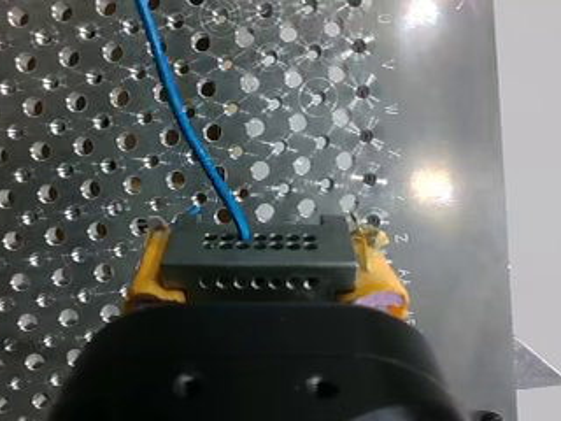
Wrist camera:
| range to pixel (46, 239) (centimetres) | 24.7 |
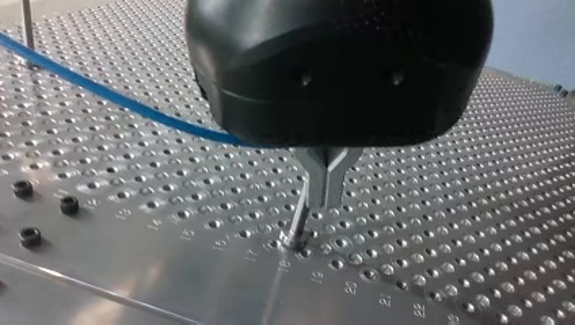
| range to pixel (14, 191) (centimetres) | 23.7 |
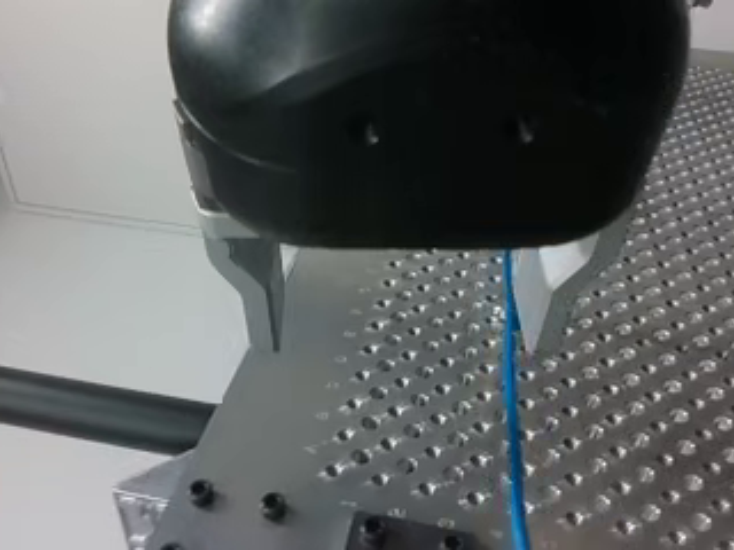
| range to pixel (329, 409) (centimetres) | 32.6 |
